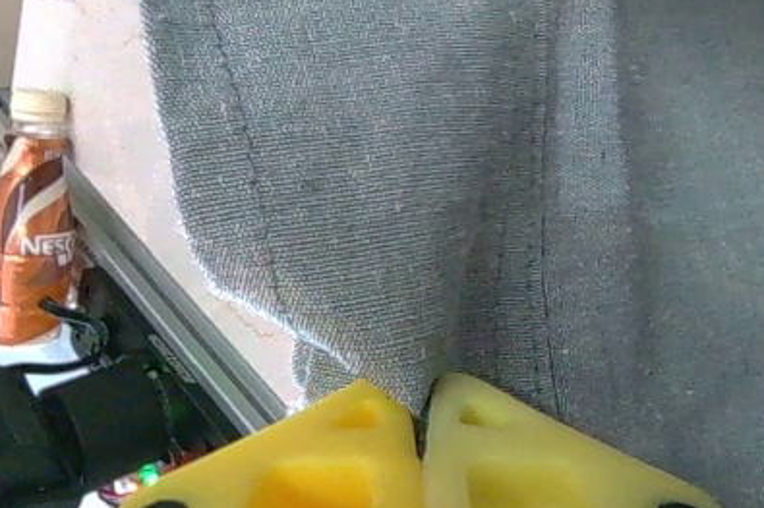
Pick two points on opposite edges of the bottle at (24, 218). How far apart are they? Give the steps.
Real size ~ 16.2 cm
Endpoints: (24, 89), (24, 342)
Size in pixels = 342 - 89 = 253 px
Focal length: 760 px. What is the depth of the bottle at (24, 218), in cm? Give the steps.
Distance = focal length * real size / size in pixels = 760 * 16.2 / 253 = 48.7 cm
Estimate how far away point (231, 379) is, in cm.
41.0
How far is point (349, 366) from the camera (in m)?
0.089
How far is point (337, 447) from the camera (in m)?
0.073
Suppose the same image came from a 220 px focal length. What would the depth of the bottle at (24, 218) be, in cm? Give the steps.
Distance = focal length * real size / size in pixels = 220 * 16.2 / 253 = 14.1 cm
